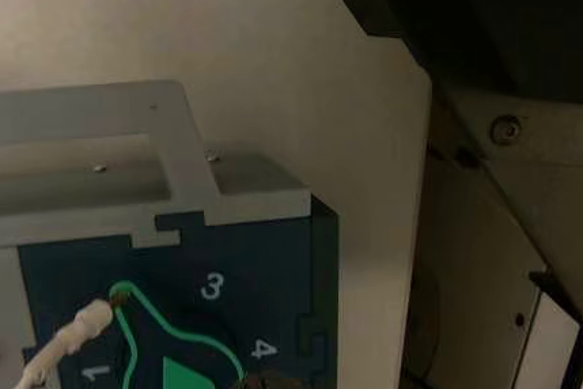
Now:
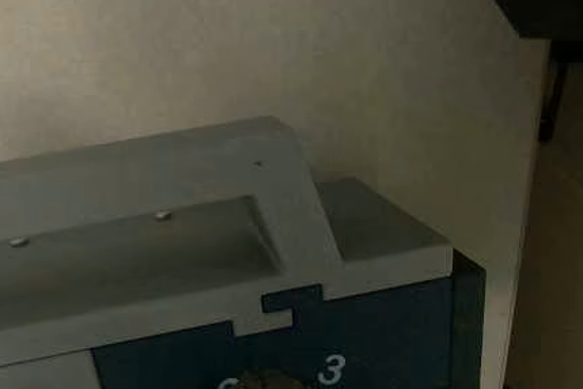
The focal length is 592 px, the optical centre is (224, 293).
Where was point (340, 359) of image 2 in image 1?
[219, 277]
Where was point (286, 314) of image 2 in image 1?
[174, 234]
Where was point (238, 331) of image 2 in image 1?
[135, 244]
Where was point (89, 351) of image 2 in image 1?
[15, 248]
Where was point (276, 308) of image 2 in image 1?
[166, 227]
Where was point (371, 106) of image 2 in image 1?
[282, 99]
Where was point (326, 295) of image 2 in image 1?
[207, 221]
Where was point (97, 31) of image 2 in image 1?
[57, 16]
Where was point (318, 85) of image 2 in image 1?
[238, 76]
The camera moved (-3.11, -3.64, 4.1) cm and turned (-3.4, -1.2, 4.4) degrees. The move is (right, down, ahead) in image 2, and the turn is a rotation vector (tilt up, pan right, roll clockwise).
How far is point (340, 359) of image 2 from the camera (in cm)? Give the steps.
In image 1: (219, 277)
Lens distortion: small
Without the rotation = (219, 277) rotated by (3.4, 1.2, -4.4) degrees = (229, 242)
Disparity in y = 242 − 359 = -117 px
Pixels from centre = 242 − 293 = -51 px
Depth = (focal length × move down − pixels from centre × move ahead) ÷ disparity = (592 × (-3.64) − (-51) × 4.1) ÷ (-117) = (-2154.88 − (-209.1)) ÷ (-117) = -1945.78 ÷ (-117) = 16.6 cm
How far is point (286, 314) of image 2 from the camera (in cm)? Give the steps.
In image 1: (174, 234)
Lens distortion: small
Without the rotation = (174, 234) rotated by (3.4, 1.2, -4.4) degrees = (180, 202)
Disparity in y = 202 − 314 = -112 px
Pixels from centre = 202 − 293 = -91 px
Depth = (focal length × move down − pixels from centre × move ahead) ÷ disparity = (592 × (-3.64) − (-91) × 4.1) ÷ (-112) = (-2154.88 − (-373.1)) ÷ (-112) = -1781.78 ÷ (-112) = 15.9 cm
